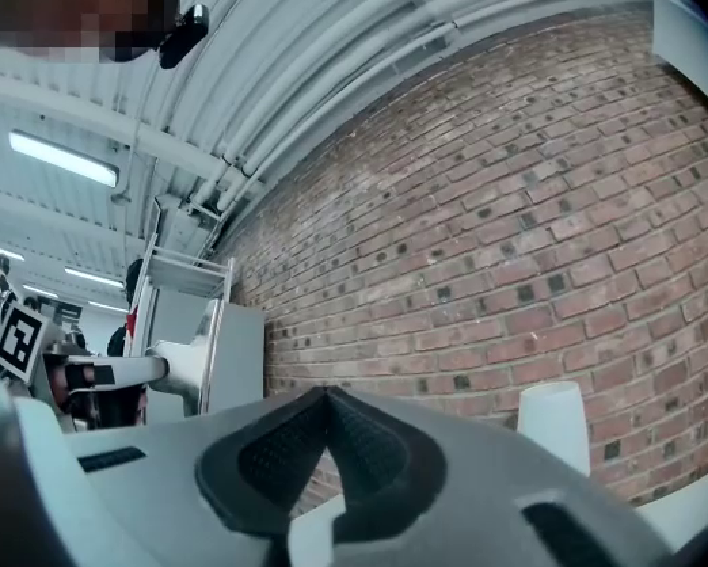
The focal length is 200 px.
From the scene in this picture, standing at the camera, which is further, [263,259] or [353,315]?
[263,259]

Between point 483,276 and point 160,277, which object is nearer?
point 483,276

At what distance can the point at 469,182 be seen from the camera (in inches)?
22.29

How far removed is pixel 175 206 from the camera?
1549 millimetres

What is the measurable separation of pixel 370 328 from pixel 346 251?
0.32 meters

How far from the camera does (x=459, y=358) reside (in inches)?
19.03

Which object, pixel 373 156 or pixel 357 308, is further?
pixel 373 156

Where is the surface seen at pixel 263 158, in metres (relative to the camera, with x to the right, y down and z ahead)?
(-0.571, -0.838, 1.147)

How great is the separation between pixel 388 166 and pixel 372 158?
12.5 cm

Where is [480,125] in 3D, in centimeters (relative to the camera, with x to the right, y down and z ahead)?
(45.8, -54.4, 56.9)

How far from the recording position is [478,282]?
1.649 feet

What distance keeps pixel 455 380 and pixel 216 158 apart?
2228 millimetres

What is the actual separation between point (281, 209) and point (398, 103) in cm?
92.1

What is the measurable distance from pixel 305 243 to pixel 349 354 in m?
0.59

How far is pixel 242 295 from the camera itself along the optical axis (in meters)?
1.31

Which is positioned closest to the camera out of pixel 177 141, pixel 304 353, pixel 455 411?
pixel 455 411

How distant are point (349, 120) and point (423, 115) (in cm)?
54.0

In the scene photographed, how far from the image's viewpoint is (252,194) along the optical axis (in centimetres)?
167.6

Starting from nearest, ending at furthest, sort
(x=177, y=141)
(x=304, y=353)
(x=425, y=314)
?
(x=425, y=314) → (x=304, y=353) → (x=177, y=141)

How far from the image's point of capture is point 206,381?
0.575ft

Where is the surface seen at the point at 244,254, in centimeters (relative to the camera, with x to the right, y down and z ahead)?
(-85.0, -23.5, 145.5)

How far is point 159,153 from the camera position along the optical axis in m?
1.04

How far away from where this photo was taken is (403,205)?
69.6 cm
